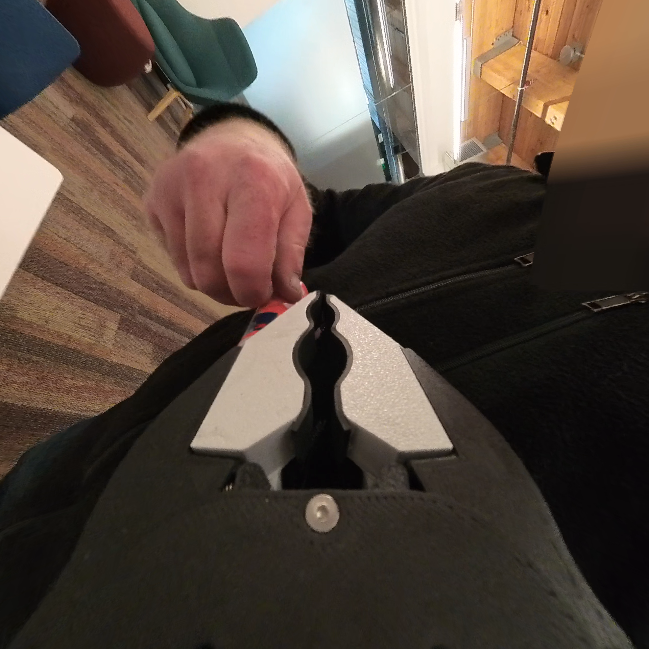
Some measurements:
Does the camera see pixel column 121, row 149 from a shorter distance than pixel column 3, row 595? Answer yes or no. no
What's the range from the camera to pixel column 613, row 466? 13.4 cm
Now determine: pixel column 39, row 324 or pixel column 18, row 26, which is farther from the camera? pixel column 39, row 324
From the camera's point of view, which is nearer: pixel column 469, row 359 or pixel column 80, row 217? pixel column 469, row 359
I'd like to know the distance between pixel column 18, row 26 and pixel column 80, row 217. 108.5 cm
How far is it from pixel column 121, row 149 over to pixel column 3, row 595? 238.9 cm
